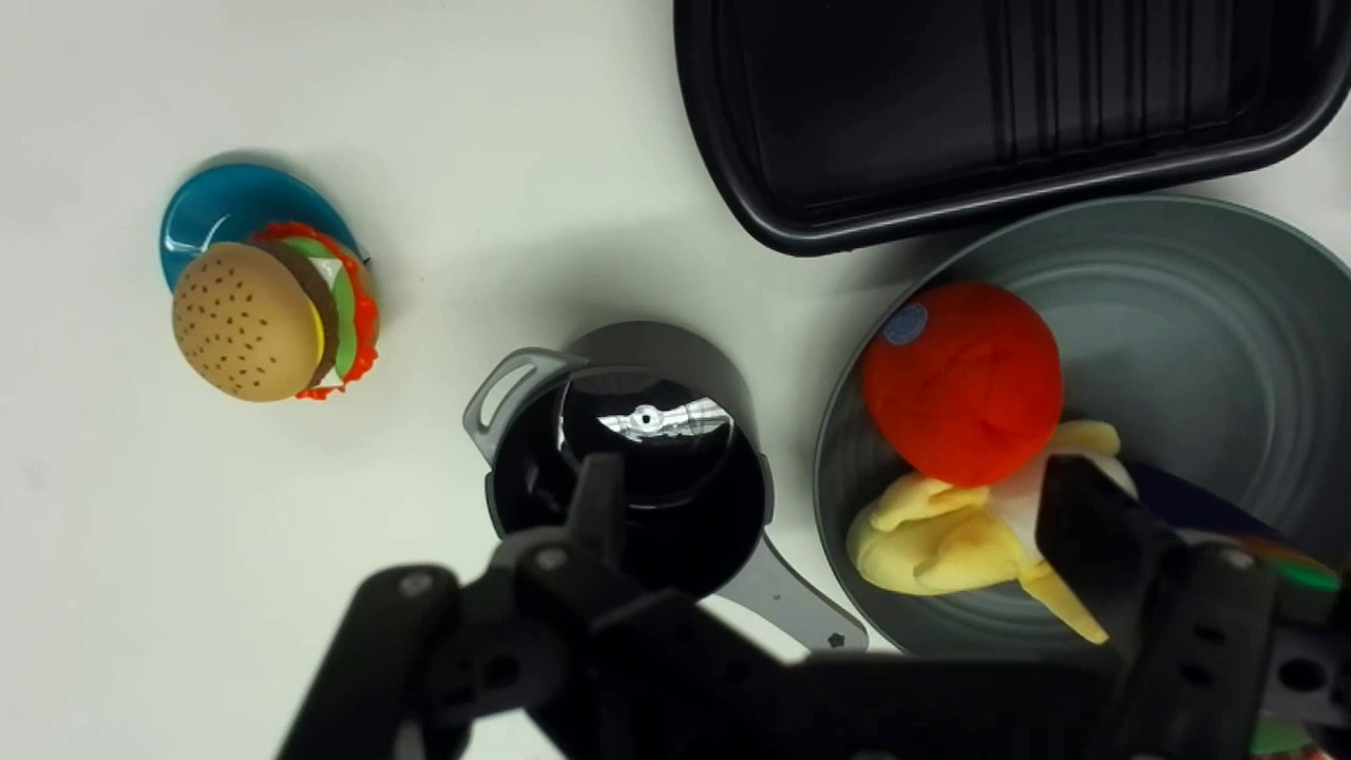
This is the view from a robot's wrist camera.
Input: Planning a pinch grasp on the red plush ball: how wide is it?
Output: 7.5 centimetres.
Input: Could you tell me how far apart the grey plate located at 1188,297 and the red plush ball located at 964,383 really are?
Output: 13.1 centimetres.
